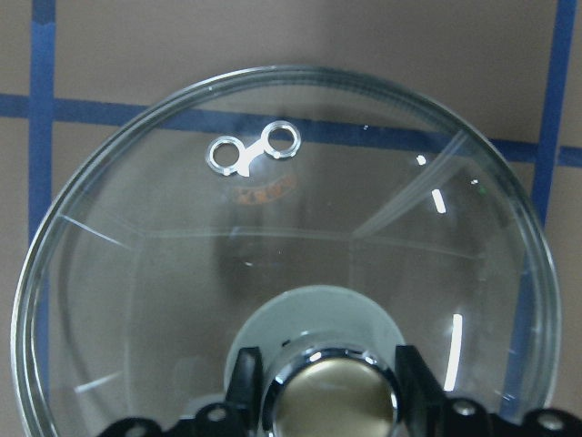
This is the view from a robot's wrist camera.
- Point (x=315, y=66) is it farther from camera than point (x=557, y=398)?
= nope
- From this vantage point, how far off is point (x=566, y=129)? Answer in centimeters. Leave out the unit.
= 21.5
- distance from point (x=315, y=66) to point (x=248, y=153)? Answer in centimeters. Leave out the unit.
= 5.2
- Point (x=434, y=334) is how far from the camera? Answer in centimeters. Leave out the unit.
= 22.3
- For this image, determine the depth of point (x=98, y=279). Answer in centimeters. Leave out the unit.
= 20.1
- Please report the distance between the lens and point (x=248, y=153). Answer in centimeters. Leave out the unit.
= 20.2
